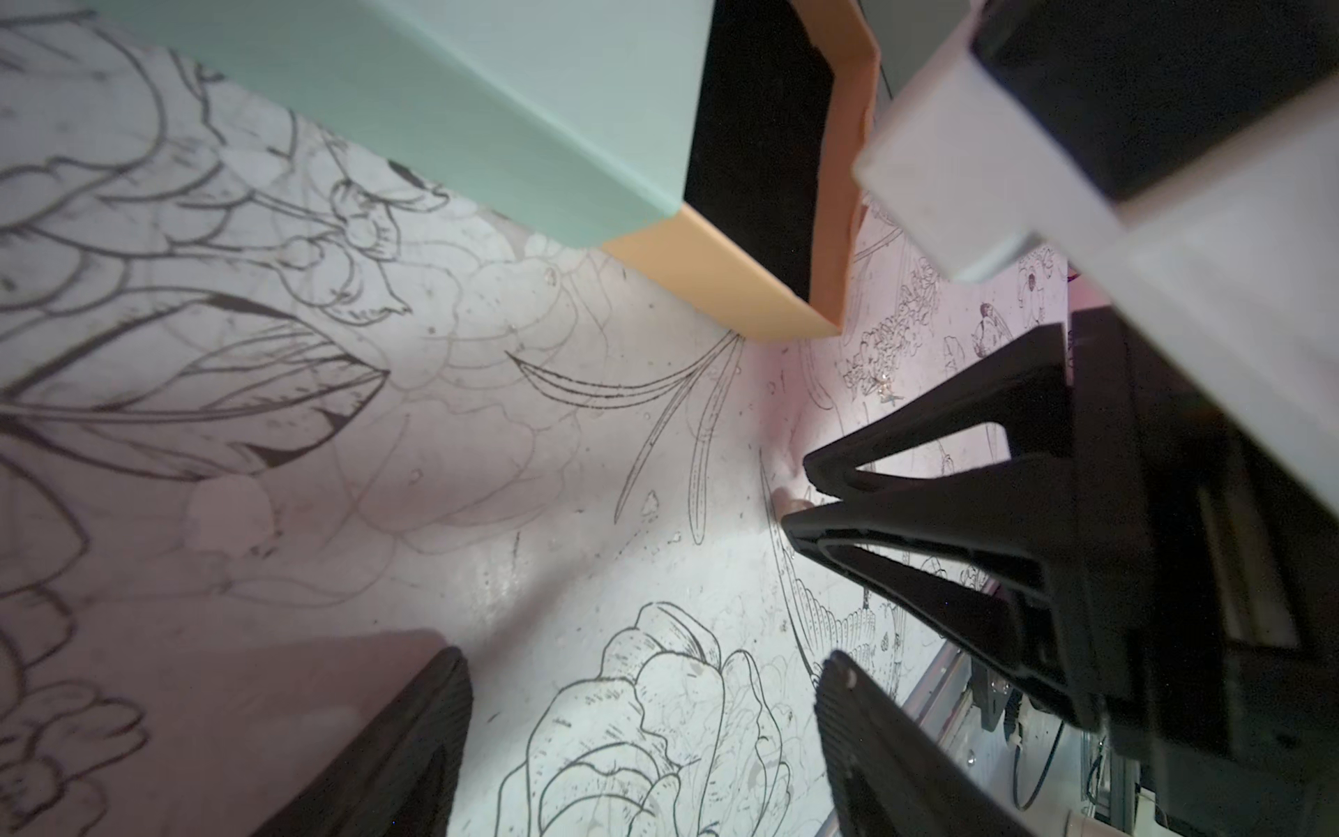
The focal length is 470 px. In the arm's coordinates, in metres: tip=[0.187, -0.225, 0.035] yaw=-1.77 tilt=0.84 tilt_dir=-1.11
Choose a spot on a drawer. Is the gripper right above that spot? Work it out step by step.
Drawer: pixel (725, 289)
Going straight down, the gripper lands at: (570, 628)
Offset right in the picture ≈ 0.033 m
Offset up in the picture ≈ 0.080 m
Picture right, in the arm's axes = (cos(yaw), sin(yaw)) = (cos(-1.77), sin(-1.77)) = (-0.198, -0.980)
Picture up, in the arm's axes = (-sin(yaw), cos(yaw)) = (0.980, -0.198)
Move = offset right · picture right + offset up · picture up = 0.033 · (-0.198, -0.980) + 0.080 · (0.980, -0.198) = (0.072, -0.048) m
New position = tip + move = (0.187, -0.225) + (0.072, -0.048) = (0.259, -0.273) m
Distance to move = √(0.072² + (-0.048)²) = 0.087 m
Lined up (within 0.02 m)? 0.087 ≥ 0.02, so no
